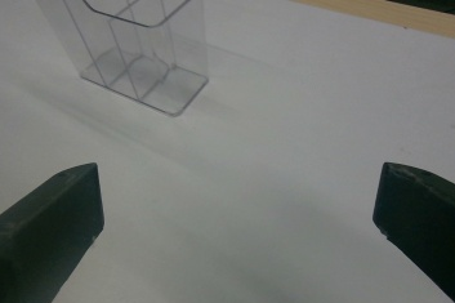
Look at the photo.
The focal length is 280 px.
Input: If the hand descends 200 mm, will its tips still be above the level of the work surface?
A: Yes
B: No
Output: B
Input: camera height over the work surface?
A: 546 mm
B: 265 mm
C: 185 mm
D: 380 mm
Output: C
